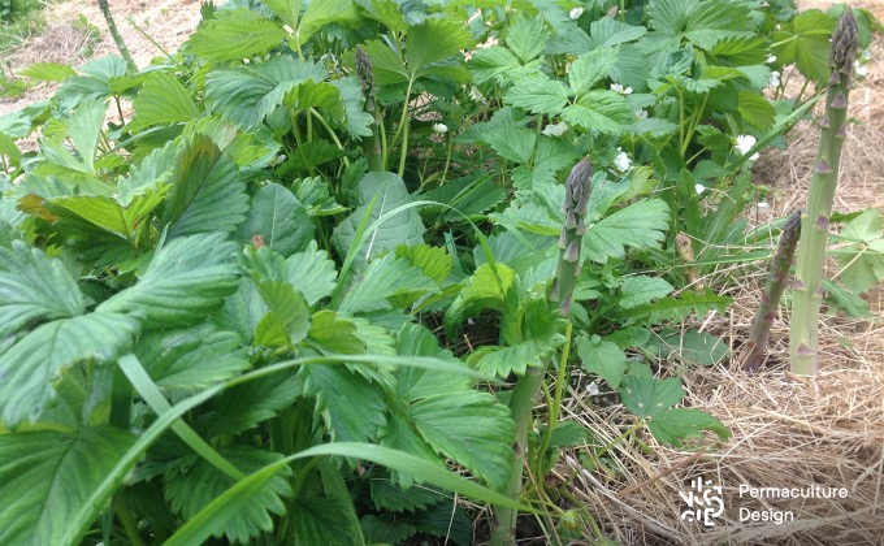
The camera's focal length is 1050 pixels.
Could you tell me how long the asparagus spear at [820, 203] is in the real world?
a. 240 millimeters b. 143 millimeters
a
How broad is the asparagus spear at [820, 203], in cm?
1.5 centimeters
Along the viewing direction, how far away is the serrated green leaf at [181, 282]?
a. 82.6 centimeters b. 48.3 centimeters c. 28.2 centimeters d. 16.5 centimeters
b
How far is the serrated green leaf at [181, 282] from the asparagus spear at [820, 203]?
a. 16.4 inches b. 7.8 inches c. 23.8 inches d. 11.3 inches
a
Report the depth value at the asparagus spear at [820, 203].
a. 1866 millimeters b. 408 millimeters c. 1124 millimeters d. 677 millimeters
d
